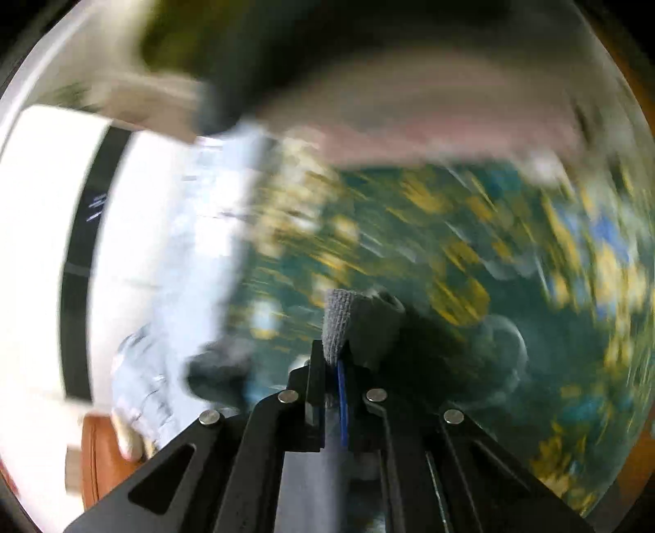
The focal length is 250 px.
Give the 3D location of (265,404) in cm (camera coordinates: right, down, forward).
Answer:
(-2.0, 4.2, 7.6)

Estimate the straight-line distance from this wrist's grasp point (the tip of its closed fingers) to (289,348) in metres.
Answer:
0.198

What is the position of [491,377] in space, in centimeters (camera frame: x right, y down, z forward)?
(11.6, 6.8, 13.9)

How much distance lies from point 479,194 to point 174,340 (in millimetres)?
929

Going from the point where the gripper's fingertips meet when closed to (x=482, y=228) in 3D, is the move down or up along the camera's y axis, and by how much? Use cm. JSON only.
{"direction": "up", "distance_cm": 7.7}

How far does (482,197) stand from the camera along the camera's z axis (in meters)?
0.164

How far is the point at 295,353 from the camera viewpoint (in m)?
0.303

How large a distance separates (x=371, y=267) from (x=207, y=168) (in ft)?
2.995

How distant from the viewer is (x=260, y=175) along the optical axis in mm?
456

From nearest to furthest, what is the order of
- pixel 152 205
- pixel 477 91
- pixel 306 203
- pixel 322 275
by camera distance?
pixel 477 91 → pixel 322 275 → pixel 306 203 → pixel 152 205

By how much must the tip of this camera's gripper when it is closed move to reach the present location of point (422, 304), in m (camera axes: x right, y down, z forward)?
(0.077, -0.018, 0.063)

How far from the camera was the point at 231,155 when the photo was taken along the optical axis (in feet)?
1.659

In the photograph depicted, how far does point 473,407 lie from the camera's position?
143mm

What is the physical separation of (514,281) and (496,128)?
128 mm

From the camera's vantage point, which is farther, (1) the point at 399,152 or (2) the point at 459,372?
(1) the point at 399,152

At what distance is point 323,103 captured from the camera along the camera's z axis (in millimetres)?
190

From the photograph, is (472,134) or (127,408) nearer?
(472,134)

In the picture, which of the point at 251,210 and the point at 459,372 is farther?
the point at 251,210

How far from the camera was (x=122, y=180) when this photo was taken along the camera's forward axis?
106.6 centimetres

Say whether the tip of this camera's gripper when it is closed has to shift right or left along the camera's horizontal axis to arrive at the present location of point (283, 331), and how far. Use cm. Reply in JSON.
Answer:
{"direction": "left", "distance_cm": 5.9}

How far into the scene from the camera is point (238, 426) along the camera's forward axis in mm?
69

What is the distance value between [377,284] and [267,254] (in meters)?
0.225

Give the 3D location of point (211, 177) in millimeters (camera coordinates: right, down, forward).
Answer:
(-329, -298, 625)

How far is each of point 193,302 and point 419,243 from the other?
579 mm

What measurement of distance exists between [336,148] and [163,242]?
146.2 centimetres

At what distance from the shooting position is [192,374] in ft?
1.098

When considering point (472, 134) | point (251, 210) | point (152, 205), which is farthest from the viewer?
point (152, 205)
